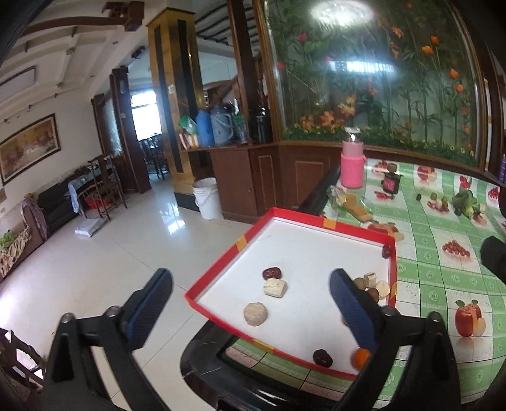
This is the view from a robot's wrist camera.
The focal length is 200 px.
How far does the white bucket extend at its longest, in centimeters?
44.0 cm
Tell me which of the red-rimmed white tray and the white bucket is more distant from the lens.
The white bucket
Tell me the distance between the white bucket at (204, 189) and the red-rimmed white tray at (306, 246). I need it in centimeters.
168.8 cm
